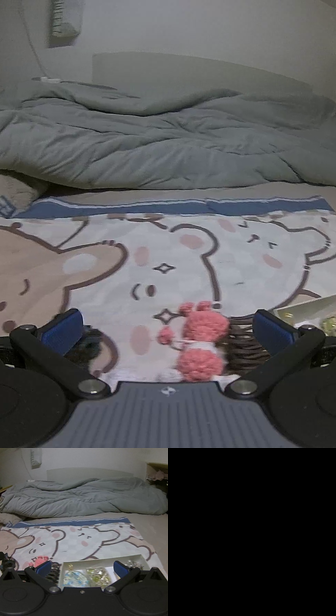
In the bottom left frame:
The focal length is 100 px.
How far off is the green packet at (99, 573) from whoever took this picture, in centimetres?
From the lens, the green packet at (99, 573) is about 29.0 centimetres away.

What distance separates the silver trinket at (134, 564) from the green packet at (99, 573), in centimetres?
Straight-line distance, the silver trinket at (134, 564) to the green packet at (99, 573): 14.5 centimetres.

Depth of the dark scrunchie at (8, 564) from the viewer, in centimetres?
The dark scrunchie at (8, 564) has a depth from the camera of 30.3 centimetres.

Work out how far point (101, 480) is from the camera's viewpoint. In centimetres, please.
Seen from the camera, point (101, 480) lies at a depth of 97.0 centimetres.

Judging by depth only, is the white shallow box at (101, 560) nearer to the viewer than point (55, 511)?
yep

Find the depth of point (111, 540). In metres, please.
The camera sees point (111, 540) at a depth of 0.483 metres.

